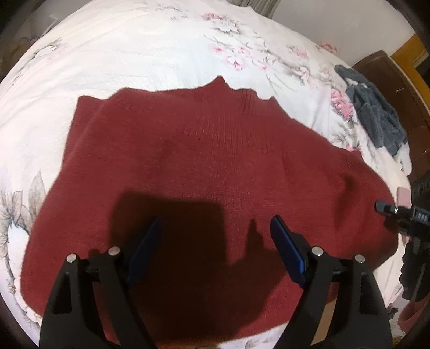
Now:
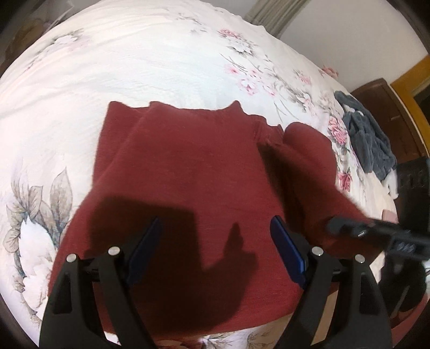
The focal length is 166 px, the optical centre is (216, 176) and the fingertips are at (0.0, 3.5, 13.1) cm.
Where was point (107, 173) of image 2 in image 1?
[66, 166]
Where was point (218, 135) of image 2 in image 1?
[197, 113]
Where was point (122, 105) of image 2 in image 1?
[91, 97]
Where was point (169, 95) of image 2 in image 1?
[142, 81]
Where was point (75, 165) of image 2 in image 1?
[48, 165]
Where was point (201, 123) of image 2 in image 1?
[176, 103]
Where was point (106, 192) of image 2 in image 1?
[64, 187]
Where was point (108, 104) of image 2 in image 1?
[77, 99]
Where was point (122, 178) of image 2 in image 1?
[80, 171]
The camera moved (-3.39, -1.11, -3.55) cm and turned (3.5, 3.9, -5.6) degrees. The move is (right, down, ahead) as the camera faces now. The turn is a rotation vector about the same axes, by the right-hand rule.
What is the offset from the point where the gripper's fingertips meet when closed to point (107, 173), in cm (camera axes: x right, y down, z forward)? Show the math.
In image 1: (66, 166)
Lens distortion: too large to triangulate
Depth: about 12.5 cm
Right of the camera: about -9.7 cm
Down from the camera: about -0.3 cm
From the fingertips = (right, down, depth) - fingertips = (-9.7, -0.3, 12.5) - (0.0, 3.5, 13.1) = (-9.7, -3.8, -0.6) cm
Is that point where the fingertips would close? no
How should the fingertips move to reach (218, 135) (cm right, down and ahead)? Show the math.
In image 1: (197, 113)
Lens distortion: small
Corrected for the turn = (197, 113) rotated by (-3.5, -3.9, 5.6) degrees = (192, 122)
Shift in x = 192 - 218 = -26 px
Pixels from centre = 192 - 216 = -24 px
Depth = (focal length * move right - pixels from centre * move ahead) / shift = (166 * (-3.39) - (-24) * (-3.55)) / (-26) = (-562.74 - 85.2) / (-26) = -647.94 / (-26) = 24.9 cm
Right of the camera: about 0.4 cm
Down from the camera: about -6.4 cm
From the fingertips = (right, down, depth) - fingertips = (0.4, -6.4, 24.9) - (0.0, 3.5, 13.1) = (0.4, -9.9, 11.8) cm
Is that point where the fingertips would close? no
